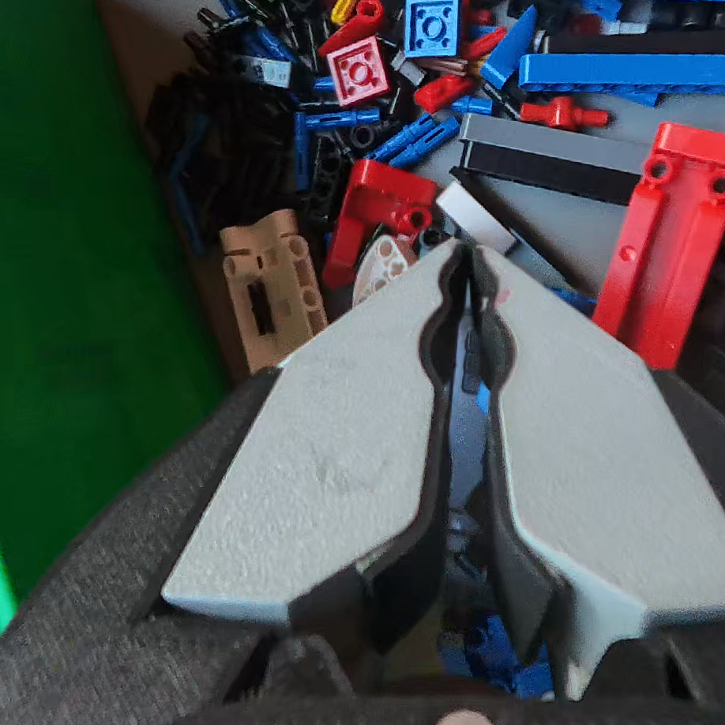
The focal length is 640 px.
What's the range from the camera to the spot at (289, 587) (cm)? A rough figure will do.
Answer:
about 7cm
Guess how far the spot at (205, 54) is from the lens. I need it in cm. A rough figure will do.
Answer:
about 20cm
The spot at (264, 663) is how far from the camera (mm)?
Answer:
about 65mm
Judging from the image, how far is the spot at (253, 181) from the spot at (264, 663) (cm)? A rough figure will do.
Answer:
about 17cm
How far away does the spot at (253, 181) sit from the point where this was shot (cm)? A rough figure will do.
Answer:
about 20cm
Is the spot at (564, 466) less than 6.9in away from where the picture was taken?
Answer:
yes
